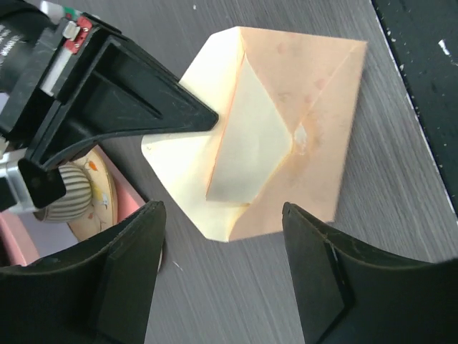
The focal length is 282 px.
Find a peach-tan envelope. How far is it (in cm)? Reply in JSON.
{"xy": [315, 94], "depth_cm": 21.4}
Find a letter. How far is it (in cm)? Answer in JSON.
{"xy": [250, 143], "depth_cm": 20.1}
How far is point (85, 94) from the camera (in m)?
0.173
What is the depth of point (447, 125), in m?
0.223
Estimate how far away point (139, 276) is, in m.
0.106
